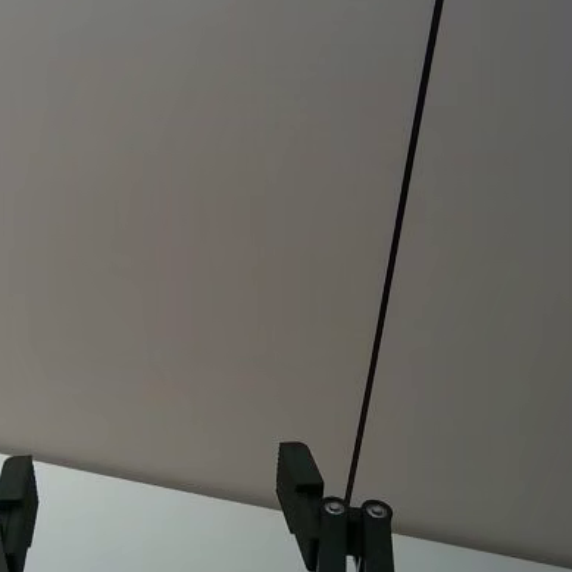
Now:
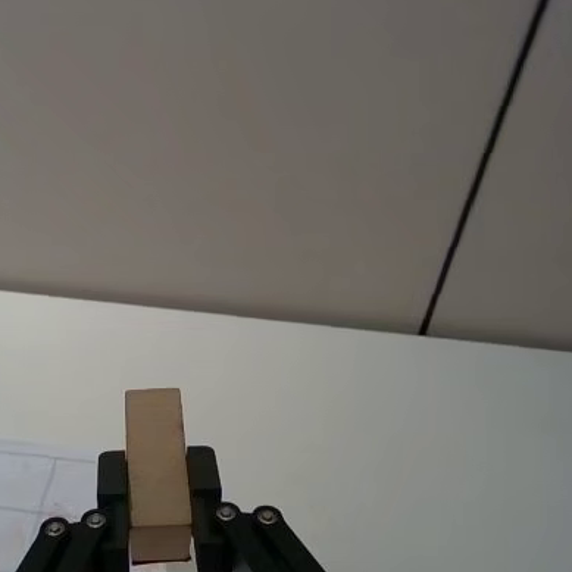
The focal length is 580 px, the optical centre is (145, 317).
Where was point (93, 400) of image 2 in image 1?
[53, 550]
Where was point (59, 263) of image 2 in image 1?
[46, 436]
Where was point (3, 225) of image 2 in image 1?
[6, 401]
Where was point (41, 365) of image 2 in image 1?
hidden
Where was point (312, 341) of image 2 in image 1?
[243, 520]
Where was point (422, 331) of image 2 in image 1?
hidden
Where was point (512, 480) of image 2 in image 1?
out of view
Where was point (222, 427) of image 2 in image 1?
out of view
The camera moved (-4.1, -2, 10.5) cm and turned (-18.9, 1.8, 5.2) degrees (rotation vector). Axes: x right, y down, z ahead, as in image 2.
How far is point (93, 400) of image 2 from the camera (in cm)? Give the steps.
In image 1: (53, 550)
Lens distortion: small
Corrected for the turn = (53, 550) rotated by (18.9, -1.8, -5.2) degrees = (53, 356)
Shift in y = 356 - 400 = -44 px
Pixels from centre = 356 - 317 = 39 px
Depth = (focal length * move down - pixels from centre * move ahead) / shift = (580 * (-2) - 39 * 10.5) / (-44) = (-1160 - 409.5) / (-44) = -1569.5 / (-44) = 35.7 cm
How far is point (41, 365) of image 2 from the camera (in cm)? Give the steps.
In image 1: hidden, so can't triangulate
Depth by eye ≈ 38.0 cm
